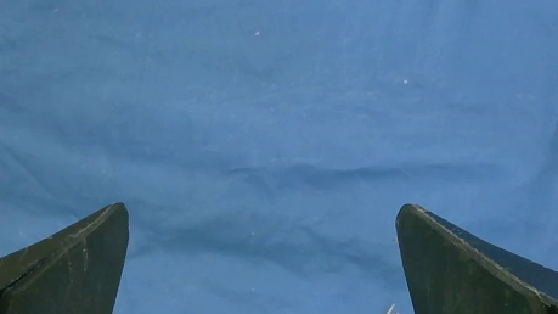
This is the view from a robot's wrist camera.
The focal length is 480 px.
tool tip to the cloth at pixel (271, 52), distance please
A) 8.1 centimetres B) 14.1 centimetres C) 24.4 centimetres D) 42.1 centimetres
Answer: C)
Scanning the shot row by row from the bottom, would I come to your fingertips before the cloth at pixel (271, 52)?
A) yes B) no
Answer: A)
